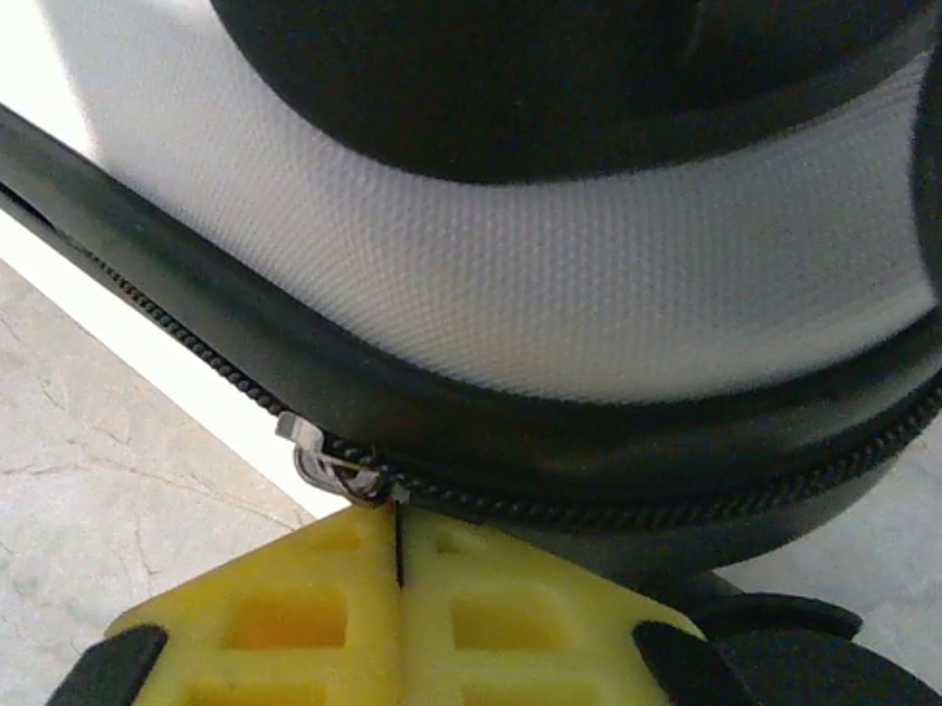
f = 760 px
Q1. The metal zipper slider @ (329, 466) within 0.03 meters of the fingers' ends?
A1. yes

